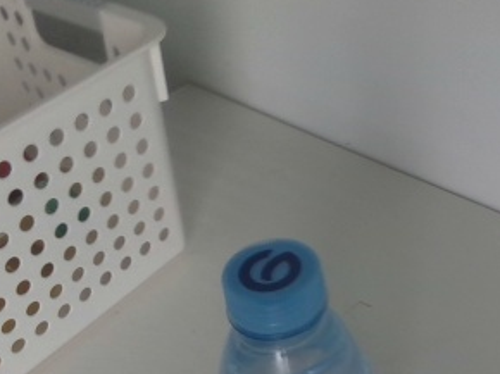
- For my lab report, what is the width of the blue cap? Round it. Reply in plain English.
- Somewhere near 0.03 m.
